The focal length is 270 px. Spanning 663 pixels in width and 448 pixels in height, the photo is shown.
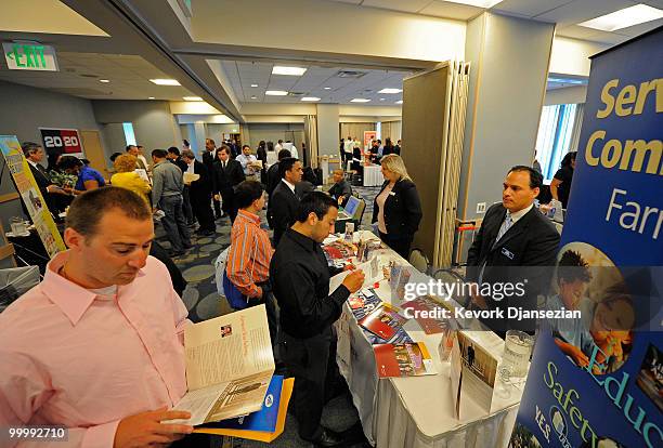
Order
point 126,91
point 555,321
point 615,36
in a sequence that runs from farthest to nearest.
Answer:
point 126,91, point 615,36, point 555,321

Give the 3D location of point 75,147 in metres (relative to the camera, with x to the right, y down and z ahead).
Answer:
(-7.18, -2.14, 7.57)

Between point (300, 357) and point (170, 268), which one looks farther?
point (170, 268)

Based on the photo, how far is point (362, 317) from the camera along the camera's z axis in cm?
171

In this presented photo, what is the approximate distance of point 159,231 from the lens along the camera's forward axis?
5711 mm

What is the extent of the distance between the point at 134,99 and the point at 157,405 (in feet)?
35.0

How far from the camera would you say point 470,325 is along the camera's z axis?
5.66 feet

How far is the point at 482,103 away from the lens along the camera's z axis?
3195mm

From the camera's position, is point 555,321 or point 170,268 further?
point 170,268

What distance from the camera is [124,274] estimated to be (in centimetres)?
82

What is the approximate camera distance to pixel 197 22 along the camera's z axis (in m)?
2.50

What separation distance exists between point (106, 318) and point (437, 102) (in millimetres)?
3677

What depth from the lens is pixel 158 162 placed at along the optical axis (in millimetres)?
4340

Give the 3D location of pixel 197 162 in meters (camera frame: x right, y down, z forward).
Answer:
(-2.46, -1.12, 4.96)

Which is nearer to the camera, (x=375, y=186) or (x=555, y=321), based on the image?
(x=555, y=321)

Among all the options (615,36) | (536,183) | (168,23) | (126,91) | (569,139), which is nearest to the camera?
(536,183)

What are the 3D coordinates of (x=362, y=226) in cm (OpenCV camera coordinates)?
(63, 5, 548)

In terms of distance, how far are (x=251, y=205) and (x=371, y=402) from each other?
1.53 meters

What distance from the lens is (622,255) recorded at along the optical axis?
0.64 metres

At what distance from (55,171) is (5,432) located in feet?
21.8

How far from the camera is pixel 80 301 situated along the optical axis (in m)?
0.79

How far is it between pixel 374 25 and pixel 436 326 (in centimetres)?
305

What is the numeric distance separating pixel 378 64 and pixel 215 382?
145 inches
